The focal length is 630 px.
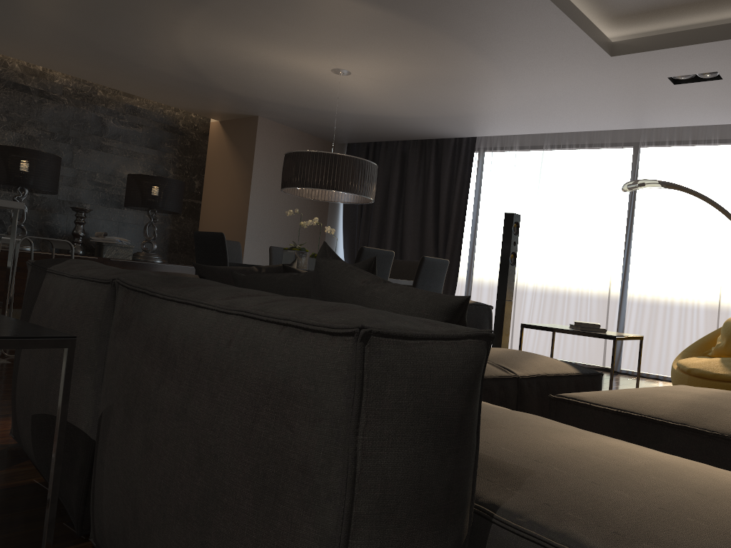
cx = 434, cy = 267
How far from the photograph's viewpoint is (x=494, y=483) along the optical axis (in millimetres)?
1122

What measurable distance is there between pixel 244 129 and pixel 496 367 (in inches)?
225

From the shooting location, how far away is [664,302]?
257 inches

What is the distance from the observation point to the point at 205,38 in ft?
16.3

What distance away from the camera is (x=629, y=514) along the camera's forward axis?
3.29 feet

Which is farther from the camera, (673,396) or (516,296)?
(516,296)

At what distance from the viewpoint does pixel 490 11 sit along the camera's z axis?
13.0 feet

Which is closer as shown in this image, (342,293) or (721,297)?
(342,293)

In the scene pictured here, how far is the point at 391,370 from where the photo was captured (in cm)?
84

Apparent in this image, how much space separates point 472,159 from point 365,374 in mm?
6932

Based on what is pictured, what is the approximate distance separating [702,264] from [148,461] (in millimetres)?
6063

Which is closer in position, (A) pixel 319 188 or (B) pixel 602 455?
(B) pixel 602 455

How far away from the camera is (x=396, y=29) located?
4.41 metres

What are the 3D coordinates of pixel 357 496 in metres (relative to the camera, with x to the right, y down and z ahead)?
(-0.10, 0.30, 0.82)

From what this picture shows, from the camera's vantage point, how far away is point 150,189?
6.75 m

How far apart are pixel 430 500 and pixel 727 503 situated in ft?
1.83

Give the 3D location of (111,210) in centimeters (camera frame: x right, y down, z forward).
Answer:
(-359, -63, 699)

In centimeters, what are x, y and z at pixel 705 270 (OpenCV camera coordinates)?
(273, 3, 632)

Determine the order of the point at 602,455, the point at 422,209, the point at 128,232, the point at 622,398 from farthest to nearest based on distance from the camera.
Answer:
the point at 422,209 → the point at 128,232 → the point at 622,398 → the point at 602,455

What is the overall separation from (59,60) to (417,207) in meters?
4.09

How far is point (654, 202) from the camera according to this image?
259 inches

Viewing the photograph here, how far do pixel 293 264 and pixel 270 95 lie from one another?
13.6ft

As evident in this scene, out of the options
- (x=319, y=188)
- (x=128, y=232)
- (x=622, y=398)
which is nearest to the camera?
(x=622, y=398)
